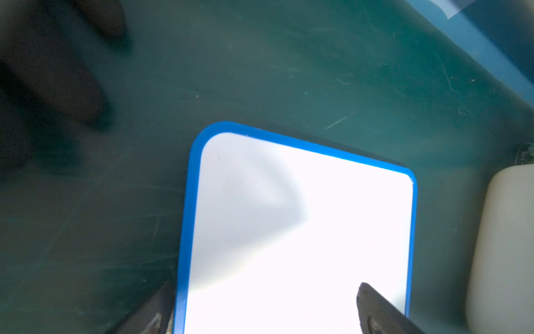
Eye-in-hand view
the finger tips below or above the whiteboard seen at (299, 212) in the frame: below
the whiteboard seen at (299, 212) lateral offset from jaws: right 2.4 cm
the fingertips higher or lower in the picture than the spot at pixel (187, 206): lower
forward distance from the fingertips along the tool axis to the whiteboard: 4.3 cm
